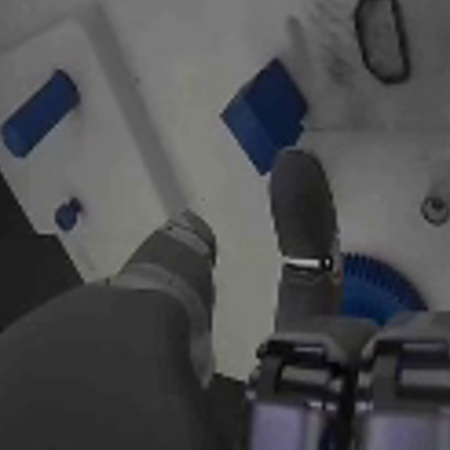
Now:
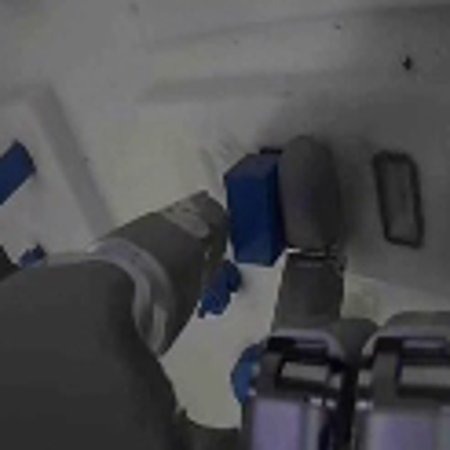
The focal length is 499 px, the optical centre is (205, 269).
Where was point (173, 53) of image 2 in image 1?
out of view
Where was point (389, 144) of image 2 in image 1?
out of view
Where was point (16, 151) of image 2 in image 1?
[57, 81]
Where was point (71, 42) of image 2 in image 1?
out of view
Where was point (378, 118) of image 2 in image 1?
out of view
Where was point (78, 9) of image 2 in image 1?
out of view
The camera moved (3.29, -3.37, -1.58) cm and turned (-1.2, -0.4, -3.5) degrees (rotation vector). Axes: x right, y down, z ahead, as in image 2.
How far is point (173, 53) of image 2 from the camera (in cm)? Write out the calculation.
In image 1: out of view, so can't triangulate
Depth by eye: about 15.8 cm
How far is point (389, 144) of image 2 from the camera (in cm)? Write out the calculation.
In image 1: out of view, so can't triangulate
Depth by eye: about 11.6 cm
